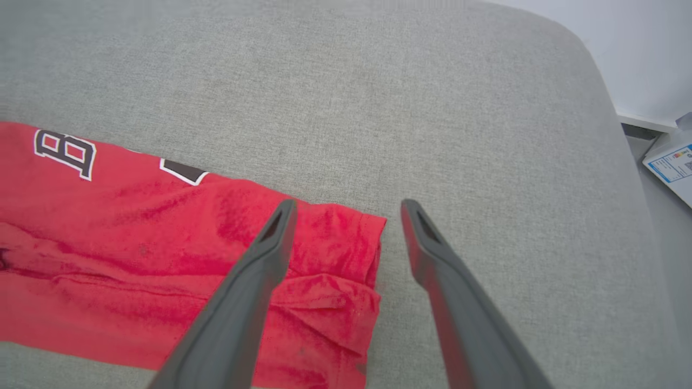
Could you tell me how far apart pixel (x=512, y=203) and pixel (x=434, y=279) really are?
Answer: 7.1 in.
What is the depth value of pixel (x=311, y=257)?
Answer: 7.1 in.
What's the camera depth reading for pixel (x=434, y=279)?
Answer: 3.0 in.
Work out which of pixel (x=47, y=154) and pixel (x=455, y=273) is closer to the camera.
Answer: Pixel (x=455, y=273).
